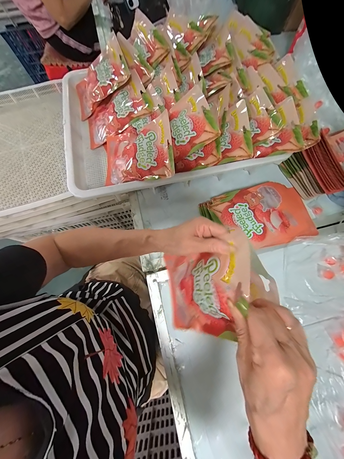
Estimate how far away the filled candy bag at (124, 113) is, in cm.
48.5
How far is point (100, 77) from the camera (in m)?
0.481
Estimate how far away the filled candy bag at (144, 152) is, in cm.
42.3
